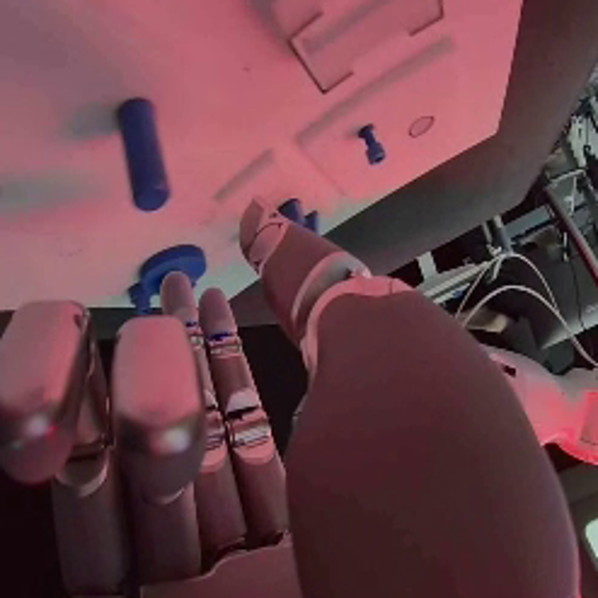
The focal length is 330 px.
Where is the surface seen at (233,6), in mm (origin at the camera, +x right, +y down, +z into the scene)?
(-27, -97, 114)

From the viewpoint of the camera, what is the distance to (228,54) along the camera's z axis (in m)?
0.134

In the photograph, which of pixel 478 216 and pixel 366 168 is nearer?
pixel 366 168

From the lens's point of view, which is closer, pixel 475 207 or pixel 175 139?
pixel 175 139

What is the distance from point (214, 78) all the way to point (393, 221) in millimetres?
333

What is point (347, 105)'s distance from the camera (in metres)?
0.190

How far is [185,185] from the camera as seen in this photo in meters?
0.198

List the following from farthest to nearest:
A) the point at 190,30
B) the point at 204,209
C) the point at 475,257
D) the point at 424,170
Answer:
the point at 475,257
the point at 424,170
the point at 204,209
the point at 190,30

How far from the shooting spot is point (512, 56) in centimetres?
19.0

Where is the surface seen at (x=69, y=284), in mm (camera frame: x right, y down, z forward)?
(-183, -14, 223)

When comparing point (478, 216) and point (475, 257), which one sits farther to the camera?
point (475, 257)

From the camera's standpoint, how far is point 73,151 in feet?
0.412

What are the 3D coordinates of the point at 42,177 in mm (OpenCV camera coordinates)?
(-122, -50, 126)

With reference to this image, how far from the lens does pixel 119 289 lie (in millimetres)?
272

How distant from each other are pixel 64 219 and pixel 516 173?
0.557 metres

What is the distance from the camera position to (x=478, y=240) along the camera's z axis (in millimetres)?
1567

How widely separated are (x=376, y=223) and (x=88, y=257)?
12.92 inches

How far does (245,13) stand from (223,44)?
0.050ft

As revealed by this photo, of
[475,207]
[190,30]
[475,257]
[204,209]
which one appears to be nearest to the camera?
[190,30]

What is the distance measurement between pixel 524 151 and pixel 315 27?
15.23 inches

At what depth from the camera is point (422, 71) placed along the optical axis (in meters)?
0.180

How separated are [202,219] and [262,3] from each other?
0.146 m

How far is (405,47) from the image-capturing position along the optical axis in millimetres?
160
